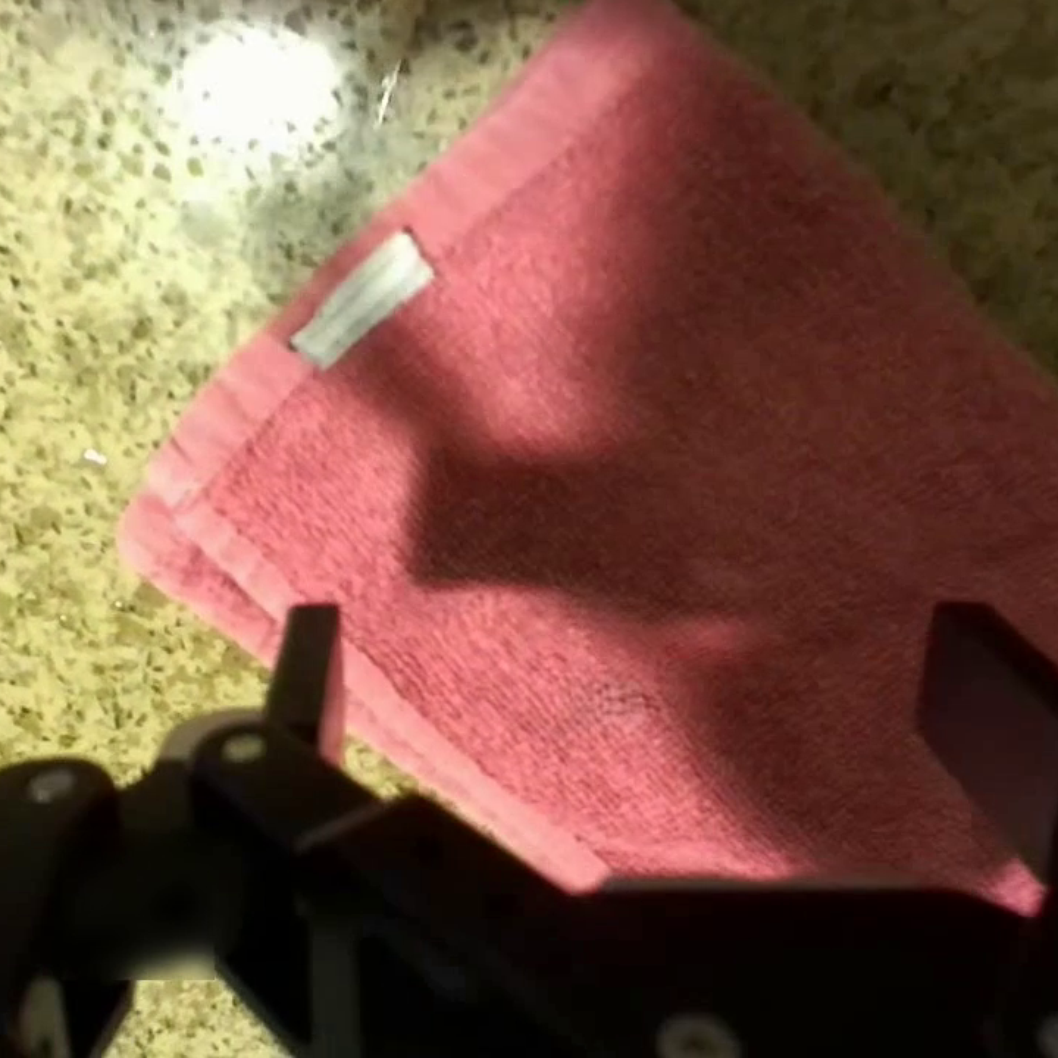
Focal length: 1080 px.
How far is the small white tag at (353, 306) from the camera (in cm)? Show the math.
Real size ≈ 3.0 cm
Opposite edges: (298, 352), (420, 251)
Size in pixels = √((420 - 298)² + (352 - 251)²) = 158 px
Depth = focal length × real size / size in pixels = 1080 × 3.0 / 158 = 20.5 cm
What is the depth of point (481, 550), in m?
0.214
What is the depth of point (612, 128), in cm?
18.1
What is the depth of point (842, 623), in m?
0.212
